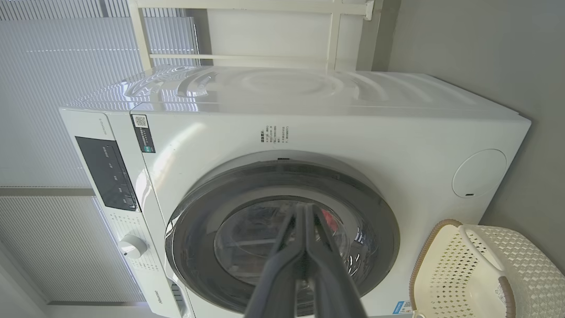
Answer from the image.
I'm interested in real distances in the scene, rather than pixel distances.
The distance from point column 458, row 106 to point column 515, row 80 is 0.138 meters.
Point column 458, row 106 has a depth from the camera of 0.440 meters.
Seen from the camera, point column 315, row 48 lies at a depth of 1.038 meters.
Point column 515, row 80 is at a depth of 0.454 meters.
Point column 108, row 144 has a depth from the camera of 0.415 meters.
